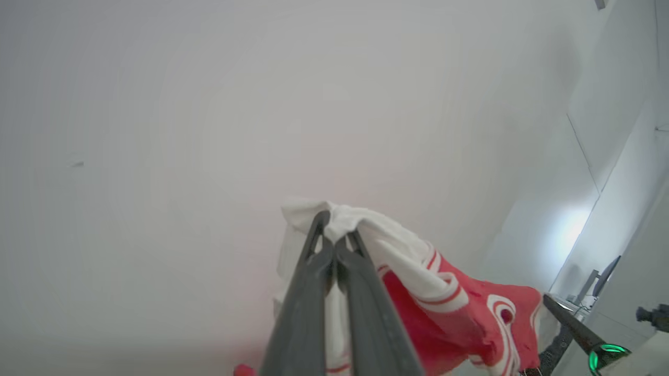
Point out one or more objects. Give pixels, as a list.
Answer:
- garment (450, 318)
- monitor (601, 279)

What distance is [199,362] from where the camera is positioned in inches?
11.79

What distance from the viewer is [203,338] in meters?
0.302

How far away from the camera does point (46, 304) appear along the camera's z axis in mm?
213
